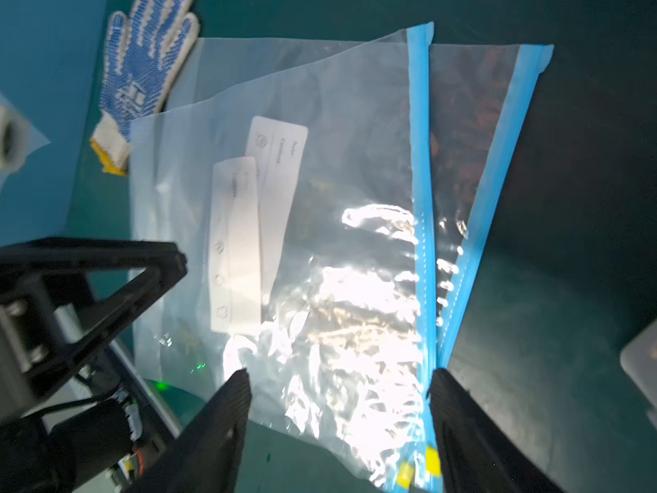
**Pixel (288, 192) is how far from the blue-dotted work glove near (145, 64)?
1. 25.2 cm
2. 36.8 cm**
1

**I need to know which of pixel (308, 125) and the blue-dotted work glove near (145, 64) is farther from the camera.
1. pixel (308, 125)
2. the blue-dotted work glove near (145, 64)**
2

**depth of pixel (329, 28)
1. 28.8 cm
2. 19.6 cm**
2

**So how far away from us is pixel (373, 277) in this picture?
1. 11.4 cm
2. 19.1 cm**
2

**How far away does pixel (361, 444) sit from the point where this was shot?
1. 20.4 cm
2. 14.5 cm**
1

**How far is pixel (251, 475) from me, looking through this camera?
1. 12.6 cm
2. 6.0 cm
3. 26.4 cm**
3

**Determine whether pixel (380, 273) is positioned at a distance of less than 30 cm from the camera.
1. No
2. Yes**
2

